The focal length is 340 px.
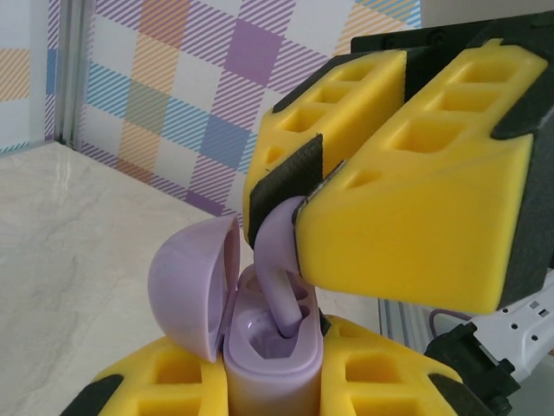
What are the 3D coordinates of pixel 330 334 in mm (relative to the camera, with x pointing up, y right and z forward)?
(-29, 13, 78)

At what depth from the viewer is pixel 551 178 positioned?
0.06m

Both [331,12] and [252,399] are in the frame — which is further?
[331,12]

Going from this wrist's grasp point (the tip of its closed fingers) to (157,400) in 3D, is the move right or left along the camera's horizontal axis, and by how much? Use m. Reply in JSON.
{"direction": "left", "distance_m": 0.020}

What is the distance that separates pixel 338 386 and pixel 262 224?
3.2 centimetres

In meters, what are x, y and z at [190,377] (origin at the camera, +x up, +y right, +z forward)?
(-0.035, -0.017, 0.070)

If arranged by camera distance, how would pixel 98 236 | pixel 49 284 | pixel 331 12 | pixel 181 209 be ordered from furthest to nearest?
pixel 181 209 → pixel 331 12 → pixel 98 236 → pixel 49 284

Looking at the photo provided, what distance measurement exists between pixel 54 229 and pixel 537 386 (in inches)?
31.76

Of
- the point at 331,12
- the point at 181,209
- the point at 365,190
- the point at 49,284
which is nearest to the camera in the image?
the point at 365,190

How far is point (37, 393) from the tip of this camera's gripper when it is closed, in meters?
0.34

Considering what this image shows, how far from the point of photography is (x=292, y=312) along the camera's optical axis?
0.07 metres

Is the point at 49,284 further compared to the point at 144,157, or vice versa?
the point at 144,157

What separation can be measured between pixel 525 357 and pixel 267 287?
38.5 cm

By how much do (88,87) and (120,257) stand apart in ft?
1.38

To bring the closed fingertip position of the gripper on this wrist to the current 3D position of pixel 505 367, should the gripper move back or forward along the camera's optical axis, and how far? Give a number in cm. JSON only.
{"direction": "forward", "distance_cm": 24.1}

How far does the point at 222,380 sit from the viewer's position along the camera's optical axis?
0.06 metres

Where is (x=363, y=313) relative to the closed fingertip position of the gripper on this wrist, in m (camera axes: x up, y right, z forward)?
(-0.143, 0.155, 0.489)

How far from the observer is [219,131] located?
2.224ft

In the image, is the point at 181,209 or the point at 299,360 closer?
the point at 299,360

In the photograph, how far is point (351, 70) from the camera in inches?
3.72

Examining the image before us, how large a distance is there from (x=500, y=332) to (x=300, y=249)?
1.275 feet

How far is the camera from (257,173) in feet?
0.23

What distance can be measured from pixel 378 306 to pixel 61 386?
19.39 inches

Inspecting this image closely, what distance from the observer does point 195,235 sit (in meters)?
0.07

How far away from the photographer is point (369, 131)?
3.39 inches

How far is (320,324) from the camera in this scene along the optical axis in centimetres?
8.1

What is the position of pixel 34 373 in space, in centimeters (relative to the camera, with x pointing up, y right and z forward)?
(-15.8, -23.0, 32.5)
